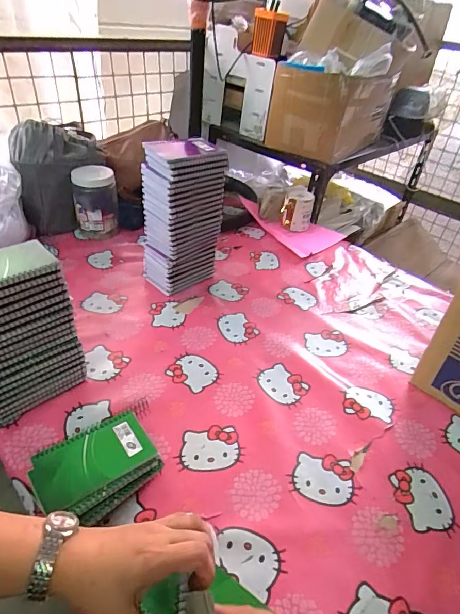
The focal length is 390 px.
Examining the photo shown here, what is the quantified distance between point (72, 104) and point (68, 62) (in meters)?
0.097

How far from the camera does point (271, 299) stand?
838mm

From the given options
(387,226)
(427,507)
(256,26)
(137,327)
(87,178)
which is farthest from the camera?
(387,226)

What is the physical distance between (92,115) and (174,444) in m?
0.950

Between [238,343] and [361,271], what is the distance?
1.376ft

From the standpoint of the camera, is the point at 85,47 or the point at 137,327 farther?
the point at 85,47

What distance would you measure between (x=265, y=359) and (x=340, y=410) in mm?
151

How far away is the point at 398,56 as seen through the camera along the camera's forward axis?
1035mm

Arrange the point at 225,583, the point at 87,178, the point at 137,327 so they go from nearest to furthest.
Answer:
the point at 225,583
the point at 137,327
the point at 87,178

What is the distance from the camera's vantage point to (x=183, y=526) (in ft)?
1.168

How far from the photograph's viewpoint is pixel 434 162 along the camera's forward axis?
1.603m

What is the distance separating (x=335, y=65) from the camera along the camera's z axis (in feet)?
3.143

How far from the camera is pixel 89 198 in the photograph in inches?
36.03

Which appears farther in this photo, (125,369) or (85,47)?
(85,47)

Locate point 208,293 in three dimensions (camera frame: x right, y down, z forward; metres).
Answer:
(-0.046, -0.029, 0.834)

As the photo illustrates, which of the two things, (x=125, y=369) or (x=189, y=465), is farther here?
(x=125, y=369)

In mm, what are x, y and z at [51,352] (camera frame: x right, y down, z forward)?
(-250, 64, 545)

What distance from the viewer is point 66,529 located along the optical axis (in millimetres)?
337

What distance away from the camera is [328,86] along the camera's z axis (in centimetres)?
96.0

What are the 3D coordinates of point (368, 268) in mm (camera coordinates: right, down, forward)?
(346, -97, 969)

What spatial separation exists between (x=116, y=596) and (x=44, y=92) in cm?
106.6

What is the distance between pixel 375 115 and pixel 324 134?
242 mm

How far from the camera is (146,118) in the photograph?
3.843 ft
